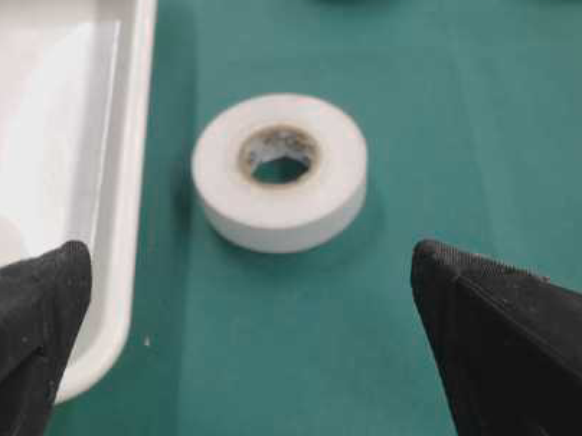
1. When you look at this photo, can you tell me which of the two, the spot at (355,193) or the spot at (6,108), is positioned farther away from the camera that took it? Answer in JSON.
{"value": "spot at (6,108)"}
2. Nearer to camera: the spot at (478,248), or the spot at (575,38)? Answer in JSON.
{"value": "spot at (478,248)"}
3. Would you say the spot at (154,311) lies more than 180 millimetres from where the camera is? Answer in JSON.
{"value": true}
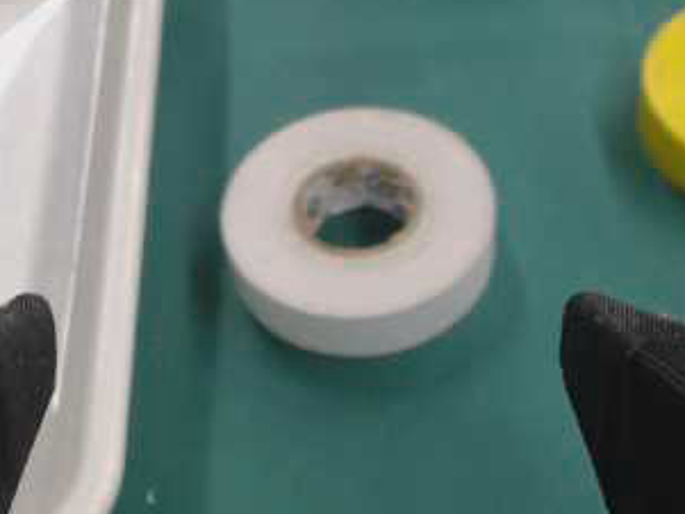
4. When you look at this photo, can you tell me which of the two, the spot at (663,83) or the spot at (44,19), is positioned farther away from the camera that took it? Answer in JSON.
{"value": "spot at (44,19)"}
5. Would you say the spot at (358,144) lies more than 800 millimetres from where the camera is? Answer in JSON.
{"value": false}
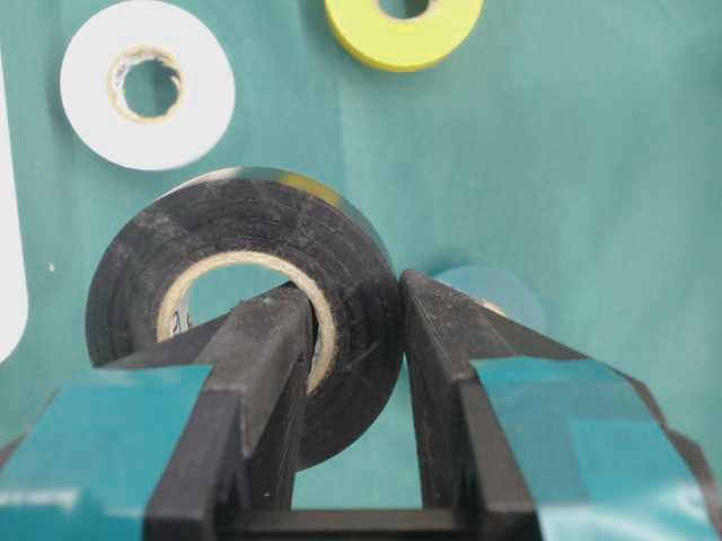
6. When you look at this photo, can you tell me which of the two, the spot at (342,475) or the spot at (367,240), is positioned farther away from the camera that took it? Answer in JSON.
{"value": "spot at (342,475)"}
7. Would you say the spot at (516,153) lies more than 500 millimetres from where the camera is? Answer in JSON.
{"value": false}
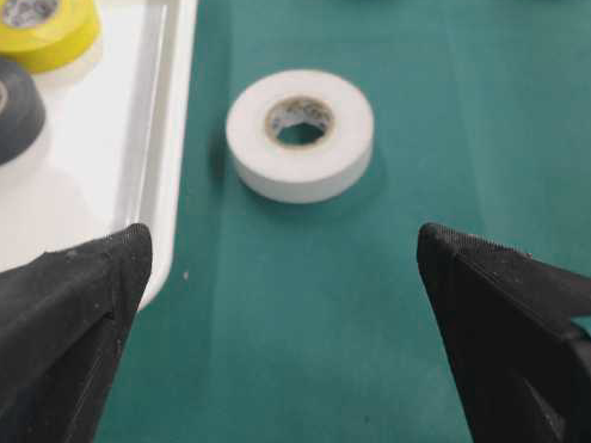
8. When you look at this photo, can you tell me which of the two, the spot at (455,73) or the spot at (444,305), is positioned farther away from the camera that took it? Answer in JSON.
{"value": "spot at (455,73)"}
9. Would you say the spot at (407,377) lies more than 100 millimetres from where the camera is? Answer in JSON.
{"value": true}
